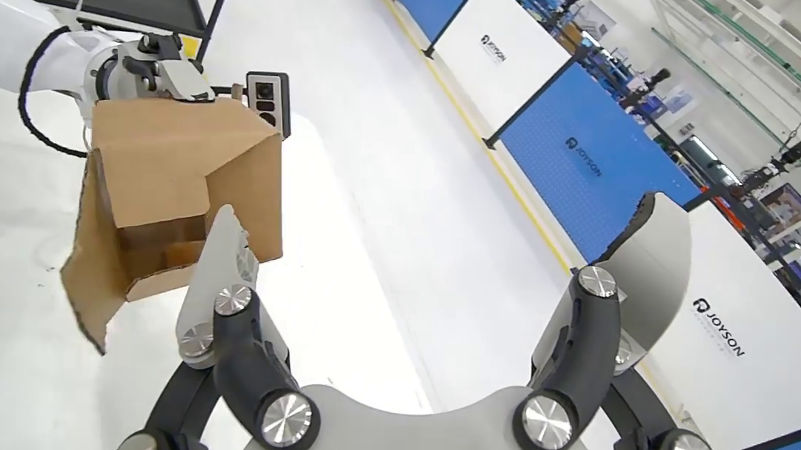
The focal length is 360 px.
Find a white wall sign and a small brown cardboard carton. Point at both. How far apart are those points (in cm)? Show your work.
White wall sign: pixel (500, 55), depth ~ 305.4 cm
Small brown cardboard carton: pixel (164, 163), depth ~ 16.0 cm
Difference in the image plane ~ 123.9 cm
Depth difference = 305.4 - 16.0 = 289.4 cm
Straight-line distance = sqrt(difference in the image plane**2 + depth difference**2) = sqrt(123.9**2 + 289.4**2) = 314.8 cm
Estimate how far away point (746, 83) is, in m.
3.960
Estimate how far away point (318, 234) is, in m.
0.631
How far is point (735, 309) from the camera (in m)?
2.116
